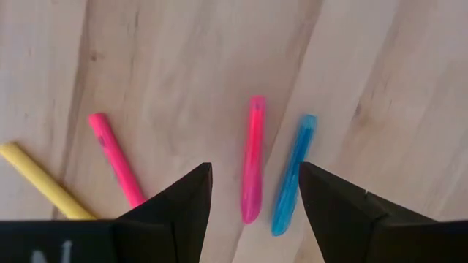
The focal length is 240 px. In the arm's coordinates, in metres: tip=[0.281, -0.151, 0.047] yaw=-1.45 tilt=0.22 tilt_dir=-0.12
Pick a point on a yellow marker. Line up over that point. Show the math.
Yellow marker: pixel (41, 180)
Going straight down, the gripper lands at: (247, 152)
Gap right in the image: about -0.139 m
Gap up in the image: about -0.018 m
Image right, in the arm's axes = (cos(yaw), sin(yaw)) = (cos(-1.45), sin(-1.45)) = (0.121, -0.993)
Image up, in the arm's axes = (-sin(yaw), cos(yaw)) = (0.993, 0.121)
Move = gap right * image right + gap up * image up = -0.139 * (0.121, -0.993) + (-0.018) * (0.993, 0.121) = (-0.035, 0.136) m
New position = tip + move = (0.281, -0.151) + (-0.035, 0.136) = (0.246, -0.015) m
Length of the move = sqrt((-0.035)^2 + 0.136^2) = 0.140 m
Lined up already (within 0.02 m)? 0.140 >= 0.02, so no
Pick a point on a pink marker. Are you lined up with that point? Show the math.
Pink marker: pixel (251, 201)
Going straight down, the gripper lands at: (247, 152)
Gap right in the image: about 0.003 m
Gap up in the image: about -0.035 m
Image right, in the arm's axes = (cos(yaw), sin(yaw)) = (cos(-1.45), sin(-1.45)) = (0.121, -0.993)
Image up, in the arm's axes = (-sin(yaw), cos(yaw)) = (0.993, 0.121)
Move = gap right * image right + gap up * image up = 0.003 * (0.121, -0.993) + (-0.035) * (0.993, 0.121) = (-0.034, -0.007) m
New position = tip + move = (0.281, -0.151) + (-0.034, -0.007) = (0.247, -0.158) m
Length of the move = sqrt((-0.034)^2 + (-0.007)^2) = 0.035 m
Lined up (within 0.02 m)? 0.035 >= 0.02, so no
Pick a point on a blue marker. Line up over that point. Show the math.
Blue marker: pixel (287, 201)
Going straight down, the gripper lands at: (247, 152)
Gap right in the image: about 0.027 m
Gap up in the image: about -0.035 m
Image right, in the arm's axes = (cos(yaw), sin(yaw)) = (cos(-1.45), sin(-1.45)) = (0.121, -0.993)
Image up, in the arm's axes = (-sin(yaw), cos(yaw)) = (0.993, 0.121)
Move = gap right * image right + gap up * image up = 0.027 * (0.121, -0.993) + (-0.035) * (0.993, 0.121) = (-0.031, -0.031) m
New position = tip + move = (0.281, -0.151) + (-0.031, -0.031) = (0.250, -0.182) m
Length of the move = sqrt((-0.031)^2 + (-0.031)^2) = 0.044 m
Lined up already (within 0.02 m)? 0.044 >= 0.02, so no
